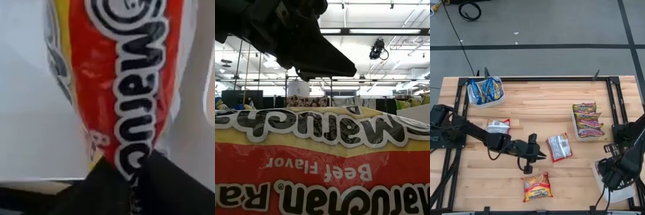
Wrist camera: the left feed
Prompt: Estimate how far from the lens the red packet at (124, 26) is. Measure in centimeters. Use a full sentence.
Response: Seen from the camera, the red packet at (124, 26) lies at a depth of 6 cm.

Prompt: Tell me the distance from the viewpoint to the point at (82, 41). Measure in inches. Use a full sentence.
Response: The point at (82, 41) is at a depth of 3 in.

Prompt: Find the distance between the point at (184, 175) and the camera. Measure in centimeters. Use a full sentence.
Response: The point at (184, 175) is at a depth of 8 cm.

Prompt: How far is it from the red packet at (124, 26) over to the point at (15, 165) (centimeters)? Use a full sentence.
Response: The 3D distance between the red packet at (124, 26) and the point at (15, 165) comes to 18 cm.

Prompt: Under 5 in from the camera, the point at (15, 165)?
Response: No.

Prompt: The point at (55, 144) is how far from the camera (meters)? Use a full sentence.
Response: In camera coordinates, the point at (55, 144) has a depth of 0.22 m.

